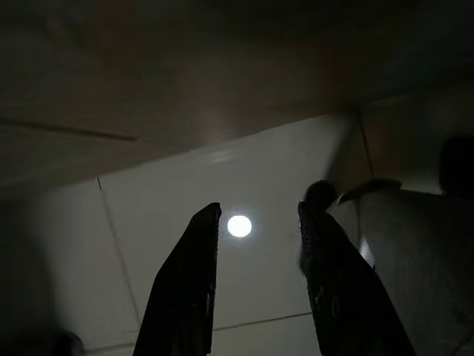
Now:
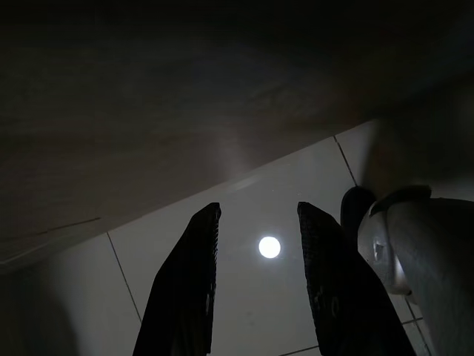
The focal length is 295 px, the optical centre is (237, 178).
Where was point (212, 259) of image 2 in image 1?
on the gripper
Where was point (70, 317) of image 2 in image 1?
[47, 266]
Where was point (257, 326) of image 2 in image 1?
[249, 291]
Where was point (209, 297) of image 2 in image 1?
on the gripper
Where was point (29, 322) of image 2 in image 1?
out of view
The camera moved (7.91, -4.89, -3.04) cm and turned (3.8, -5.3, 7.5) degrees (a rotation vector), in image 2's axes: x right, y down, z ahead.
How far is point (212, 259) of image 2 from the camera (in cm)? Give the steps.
Same point in image 1: it moves with the camera, so can't triangulate
Depth by eye ≈ 9.0 cm
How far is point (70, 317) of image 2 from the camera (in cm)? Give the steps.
Same point in image 1: (47, 266)
Lens distortion: small
With the camera's turn undone = (47, 266) rotated by (-3.8, 5.3, -7.5) degrees = (93, 304)
Disparity in x = 93 − 70 = 23 px
Pixels from centre = 93 − 237 = -144 px
Depth = (focal length × move right − pixels from centre × move ahead) / disparity = (295 × 7.91 − (-144) × (-3.04)) / 23 = (2333.45 − 437.76) / 23 = 1895.69 / 23 = 82.4 cm
